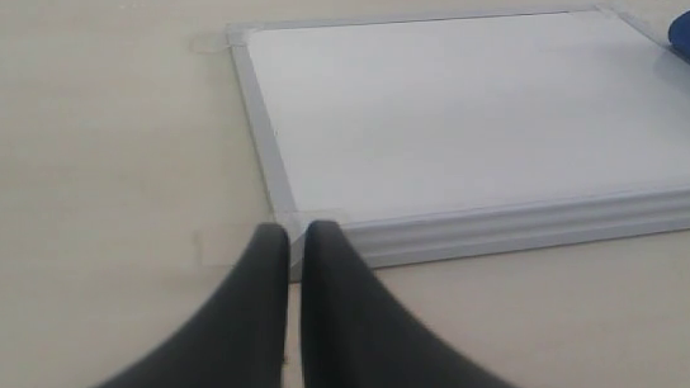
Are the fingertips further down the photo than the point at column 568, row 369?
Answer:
No
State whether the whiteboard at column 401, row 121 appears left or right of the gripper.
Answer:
Right
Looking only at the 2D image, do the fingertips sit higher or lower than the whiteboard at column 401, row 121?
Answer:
Lower
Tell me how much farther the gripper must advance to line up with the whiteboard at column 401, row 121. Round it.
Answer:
Approximately 32 cm
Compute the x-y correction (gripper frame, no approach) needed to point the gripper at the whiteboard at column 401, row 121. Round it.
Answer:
Right by 7 cm, then down by 8 cm
